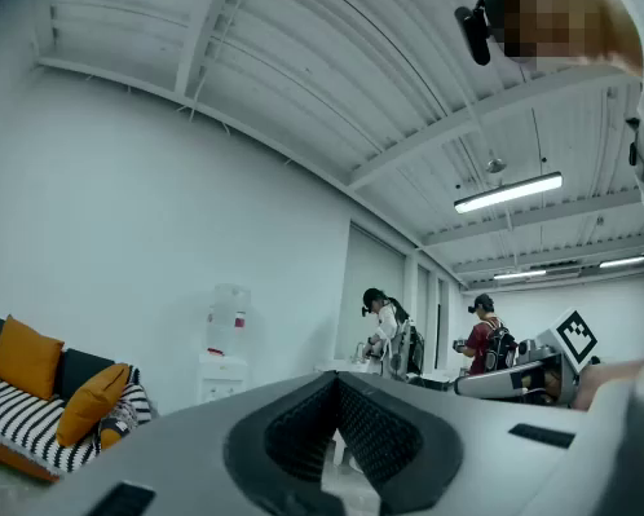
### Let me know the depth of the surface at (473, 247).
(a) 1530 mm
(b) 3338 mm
(b) 3338 mm

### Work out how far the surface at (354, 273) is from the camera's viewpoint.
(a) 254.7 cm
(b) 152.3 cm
(a) 254.7 cm

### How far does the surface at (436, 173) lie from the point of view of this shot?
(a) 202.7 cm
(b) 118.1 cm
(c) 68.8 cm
(a) 202.7 cm

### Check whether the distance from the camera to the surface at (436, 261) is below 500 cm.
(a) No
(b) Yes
(b) Yes

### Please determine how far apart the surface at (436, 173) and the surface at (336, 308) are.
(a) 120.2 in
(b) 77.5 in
(b) 77.5 in

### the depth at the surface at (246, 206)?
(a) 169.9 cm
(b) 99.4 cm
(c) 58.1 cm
(a) 169.9 cm

